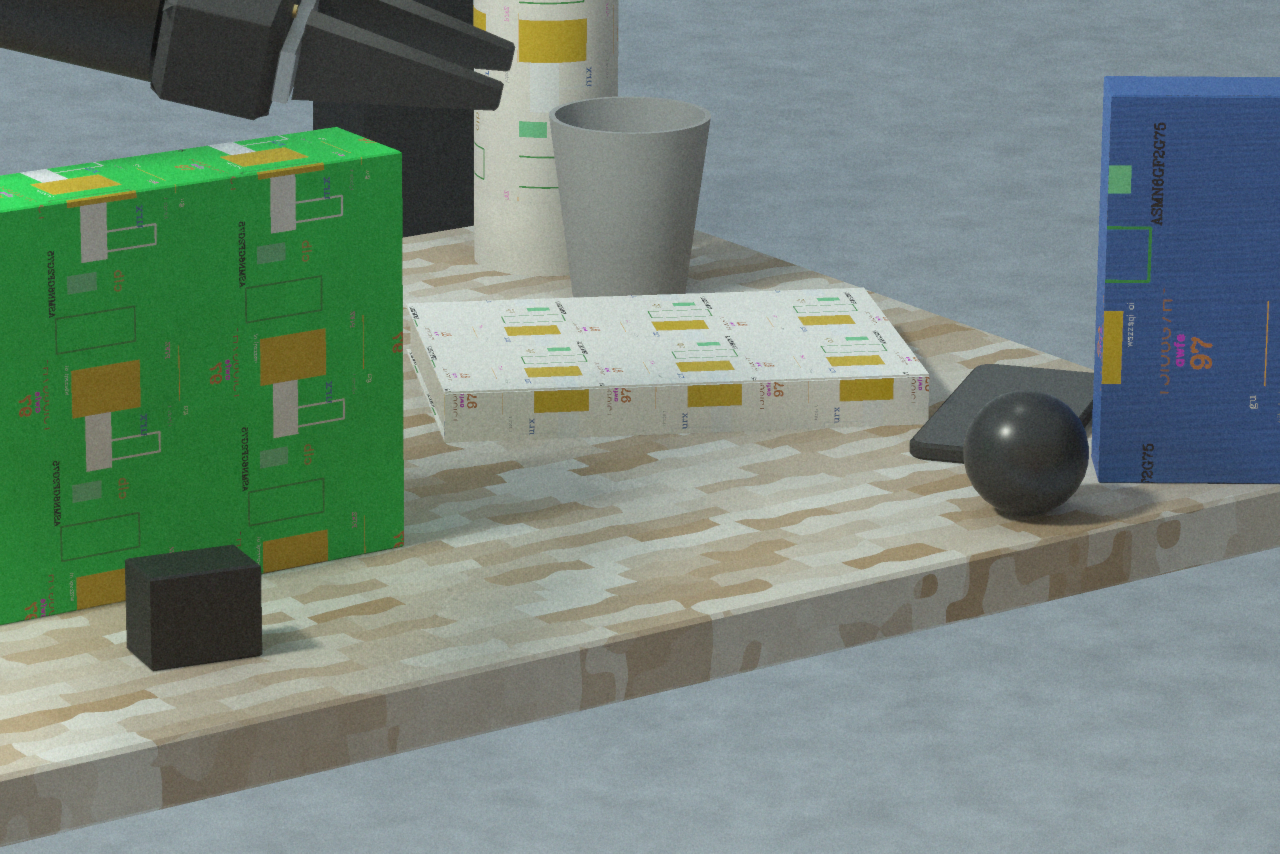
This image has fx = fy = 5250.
Camera distance of the cup at (629, 191)? Report lengths in m. Round it. -> 2.7 m.
Which one is deeper in the image, the block at (193, 607) or point (443, 326)? -> Point (443, 326).
How much distance separates the camera from point (1035, 13)? Report lengths in m. Round it. -> 6.9 m.
At what distance from the camera does the ball at (1026, 452) appear? Report lengths in m. Round it. -> 2.3 m.
How far from the cup at (629, 191) is the block at (193, 607)? Report lengths in m. Round it. -> 0.6 m.
